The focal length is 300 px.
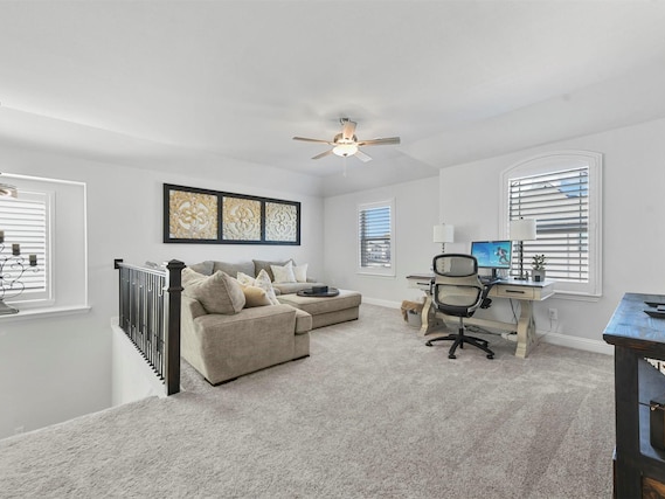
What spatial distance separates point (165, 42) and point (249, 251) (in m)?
4.09

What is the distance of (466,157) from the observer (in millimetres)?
4235

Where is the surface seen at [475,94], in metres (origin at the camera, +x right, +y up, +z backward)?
(1.35, 1.47, -2.91)

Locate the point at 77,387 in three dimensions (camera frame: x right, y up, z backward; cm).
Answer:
(-340, -184, -397)

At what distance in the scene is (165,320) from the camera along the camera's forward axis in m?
2.40

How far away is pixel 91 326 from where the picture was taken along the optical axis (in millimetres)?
4124

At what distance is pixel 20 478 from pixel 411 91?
12.2 feet

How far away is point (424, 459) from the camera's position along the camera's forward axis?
1.63 metres

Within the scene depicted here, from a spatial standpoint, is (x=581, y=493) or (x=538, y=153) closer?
(x=581, y=493)

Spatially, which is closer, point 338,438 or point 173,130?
point 338,438

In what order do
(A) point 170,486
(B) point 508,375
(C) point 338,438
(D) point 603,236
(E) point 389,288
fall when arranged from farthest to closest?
(E) point 389,288 → (D) point 603,236 → (B) point 508,375 → (C) point 338,438 → (A) point 170,486

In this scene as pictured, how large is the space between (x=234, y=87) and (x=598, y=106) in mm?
3483

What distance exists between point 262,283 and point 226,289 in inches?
43.5

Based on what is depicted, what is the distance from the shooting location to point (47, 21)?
1.89 meters

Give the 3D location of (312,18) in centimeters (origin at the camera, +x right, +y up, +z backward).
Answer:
(-13, 147, -192)

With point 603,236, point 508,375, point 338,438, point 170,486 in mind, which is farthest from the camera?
point 603,236

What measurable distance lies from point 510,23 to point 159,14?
7.31ft

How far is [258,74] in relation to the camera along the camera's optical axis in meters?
2.52

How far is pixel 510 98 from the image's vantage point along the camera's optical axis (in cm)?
300

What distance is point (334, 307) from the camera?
4466 millimetres

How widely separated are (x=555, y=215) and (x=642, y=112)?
46.3 inches

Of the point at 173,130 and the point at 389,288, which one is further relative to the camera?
the point at 389,288

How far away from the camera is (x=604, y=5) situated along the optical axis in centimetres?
185
